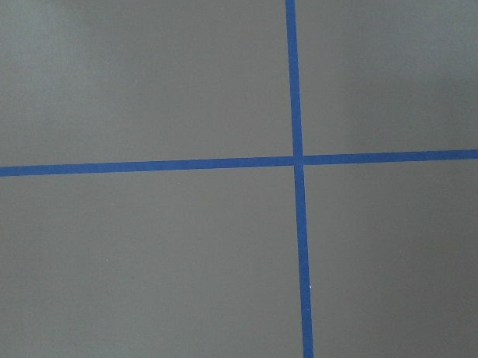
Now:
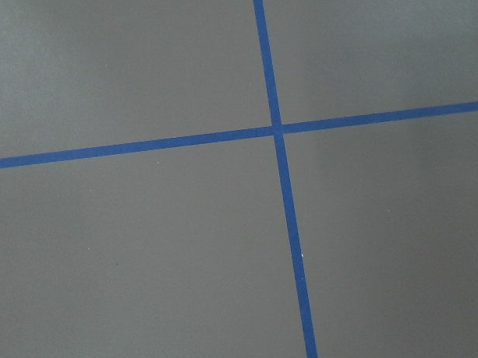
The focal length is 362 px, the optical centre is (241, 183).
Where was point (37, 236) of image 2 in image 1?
[59, 243]
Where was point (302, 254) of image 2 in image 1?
[310, 286]
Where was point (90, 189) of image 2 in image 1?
[112, 203]
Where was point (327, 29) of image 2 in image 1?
[359, 60]
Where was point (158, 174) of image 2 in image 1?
[177, 194]
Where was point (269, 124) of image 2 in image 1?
[290, 154]
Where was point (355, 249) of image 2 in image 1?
[363, 286]
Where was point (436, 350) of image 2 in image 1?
out of view
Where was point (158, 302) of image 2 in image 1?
[168, 317]
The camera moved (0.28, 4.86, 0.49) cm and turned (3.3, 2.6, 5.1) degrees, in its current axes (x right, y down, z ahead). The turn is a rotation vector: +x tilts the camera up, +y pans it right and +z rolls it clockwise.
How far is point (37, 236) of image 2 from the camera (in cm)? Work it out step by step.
In image 1: (59, 243)
Lens distortion: small
Without the rotation = (59, 243) rotated by (-3.3, -2.6, -5.1) degrees = (43, 284)
Disparity in y = 284 − 236 = 48 px
Pixels from centre = 284 − 183 = 101 px
Depth = (focal length × move down − pixels from centre × move ahead) / disparity = (362 × 4.86 − 101 × 0.49) / 48 = (1759.32 − 49.49) / 48 = 1709.83 / 48 = 35.6 cm
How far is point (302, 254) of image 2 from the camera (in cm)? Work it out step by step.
In image 1: (310, 286)
Lens distortion: small
Without the rotation = (310, 286) rotated by (-3.3, -2.6, -5.1) degrees = (304, 302)
Disparity in y = 302 − 254 = 48 px
Pixels from centre = 302 − 183 = 119 px
Depth = (focal length × move down − pixels from centre × move ahead) / disparity = (362 × 4.86 − 119 × 0.49) / 48 = (1759.32 − 58.31) / 48 = 1701.01 / 48 = 35.4 cm
